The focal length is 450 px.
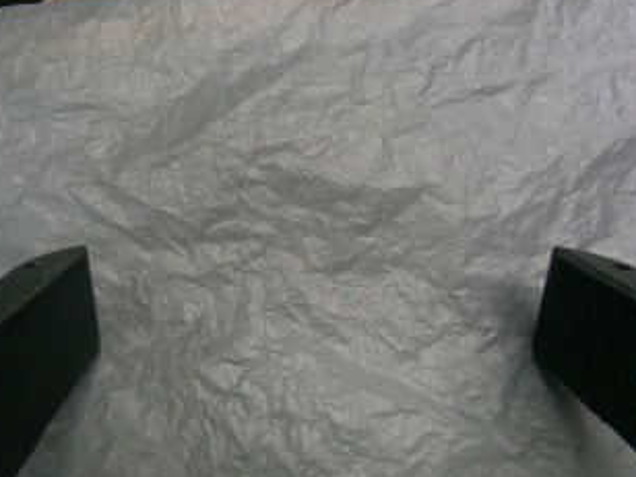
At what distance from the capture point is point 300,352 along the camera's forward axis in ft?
0.407

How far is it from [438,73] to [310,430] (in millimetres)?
129

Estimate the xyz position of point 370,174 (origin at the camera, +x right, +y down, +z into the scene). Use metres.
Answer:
(0.016, -0.020, 0.144)

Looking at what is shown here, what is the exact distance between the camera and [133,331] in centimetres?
12.2

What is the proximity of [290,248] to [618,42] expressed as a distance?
140 mm

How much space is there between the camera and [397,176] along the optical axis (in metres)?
0.145

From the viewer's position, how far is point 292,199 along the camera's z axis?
0.142 metres

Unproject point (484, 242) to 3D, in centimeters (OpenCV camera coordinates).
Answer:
(4.9, 0.1, 13.9)

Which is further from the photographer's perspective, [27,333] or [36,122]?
[36,122]

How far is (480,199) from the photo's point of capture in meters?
0.144

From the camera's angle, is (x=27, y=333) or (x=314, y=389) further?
(x=314, y=389)

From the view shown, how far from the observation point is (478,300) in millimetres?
134

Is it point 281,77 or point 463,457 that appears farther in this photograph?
point 281,77

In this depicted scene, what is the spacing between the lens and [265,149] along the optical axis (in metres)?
0.147

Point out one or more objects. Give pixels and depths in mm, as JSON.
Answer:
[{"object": "bag", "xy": [281, 228], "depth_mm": 139}]

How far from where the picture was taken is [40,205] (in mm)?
138

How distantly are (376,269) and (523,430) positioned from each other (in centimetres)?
5.6
